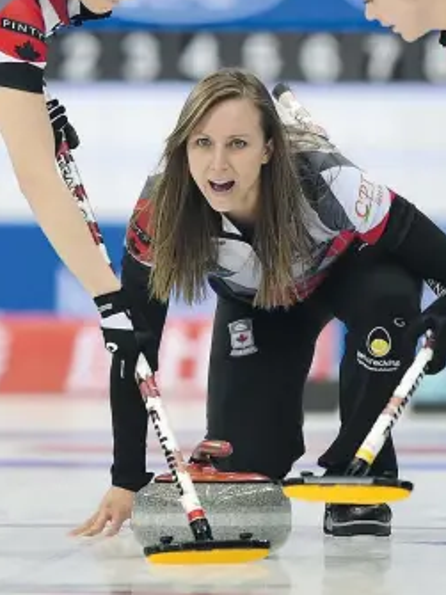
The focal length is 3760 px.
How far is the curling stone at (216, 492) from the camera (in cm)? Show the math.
Opposite edges: (133, 505), (291, 505)
True span ≈ 33.6 cm
Apparent span = 291 - 133 = 158 px
Distance = focal length × true span / apparent span = 3760 × 33.6 / 158 = 799.6 cm
